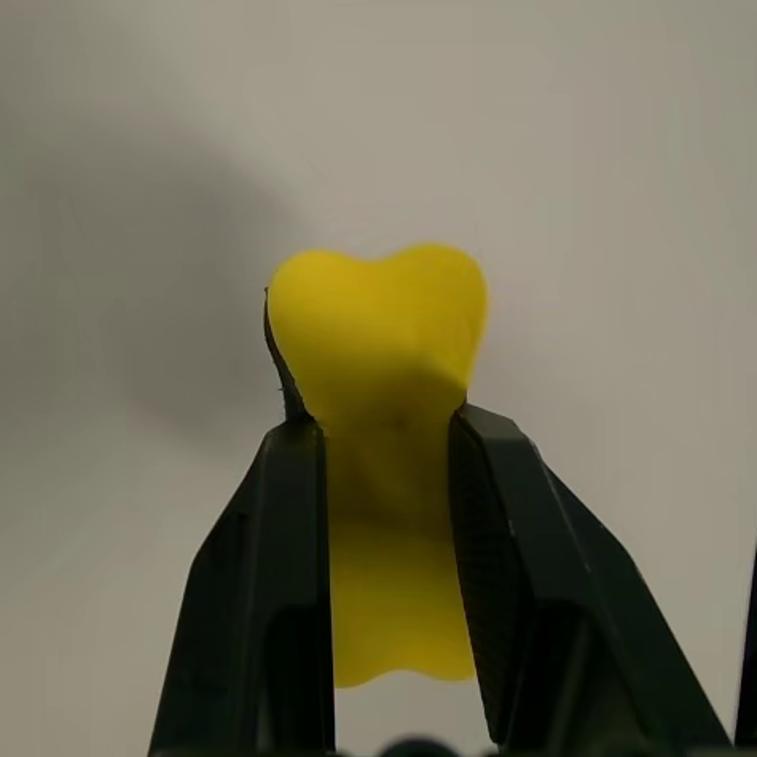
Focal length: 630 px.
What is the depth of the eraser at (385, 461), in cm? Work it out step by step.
Physical size ≈ 6.1 cm
Opposite edges: (374, 260), (397, 670)
Size in the image = √((397 − 374)² + (670 − 260)²) = 411 px
Depth = focal length × physical size ÷ size in the image = 630 × 6.1 ÷ 411 = 9.4 cm
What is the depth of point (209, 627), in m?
0.06
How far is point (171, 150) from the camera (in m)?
0.17
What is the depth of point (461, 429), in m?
0.09
